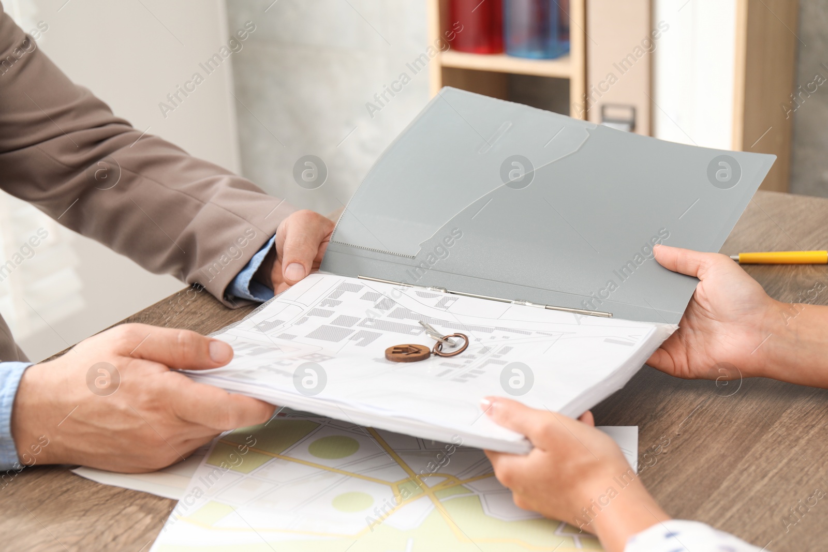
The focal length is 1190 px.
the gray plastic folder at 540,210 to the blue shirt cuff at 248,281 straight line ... 24.1 centimeters
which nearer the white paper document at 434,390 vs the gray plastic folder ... the white paper document
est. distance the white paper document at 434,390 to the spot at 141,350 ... 18.8 centimeters
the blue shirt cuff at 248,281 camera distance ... 94.7 centimeters
